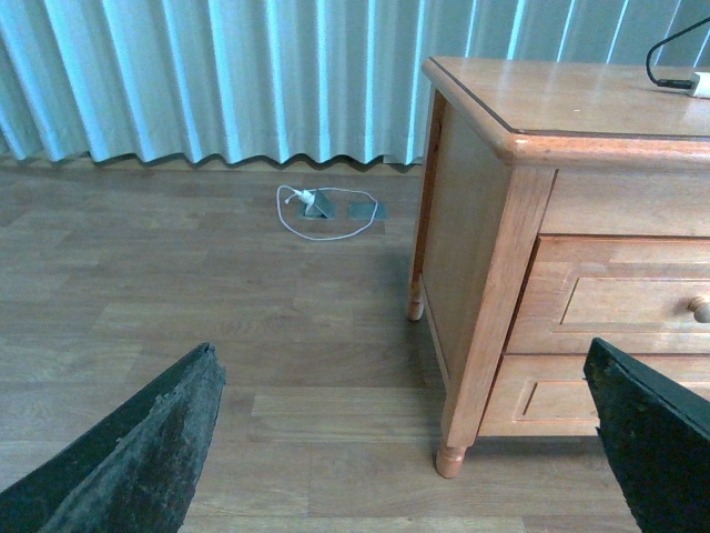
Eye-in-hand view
Fingertips to the drawer at [625, 291]: how far? Reply in plain English.
Answer:
Straight-line range from the fingertips to the drawer at [625, 291]: 16.7 inches.
